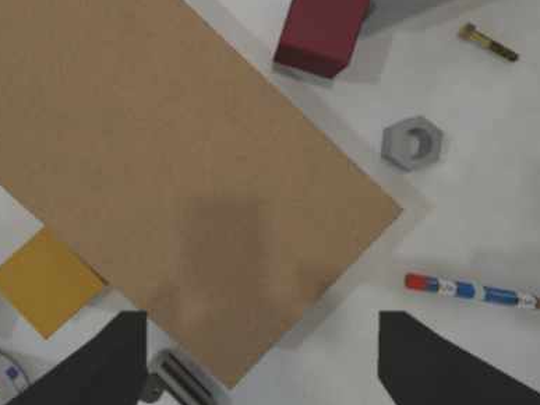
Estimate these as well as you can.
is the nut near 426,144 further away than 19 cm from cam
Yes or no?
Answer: Yes.
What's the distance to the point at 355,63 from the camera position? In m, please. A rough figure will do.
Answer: It's roughly 0.24 m from the lens.
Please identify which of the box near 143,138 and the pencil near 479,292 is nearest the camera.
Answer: Pretty sure it's the box.
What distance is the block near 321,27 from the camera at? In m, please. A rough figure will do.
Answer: The block near 321,27 sits about 0.20 m away.
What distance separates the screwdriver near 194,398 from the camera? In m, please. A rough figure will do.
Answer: Maybe 0.25 m.
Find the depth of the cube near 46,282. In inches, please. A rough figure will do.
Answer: It's 8 in away.
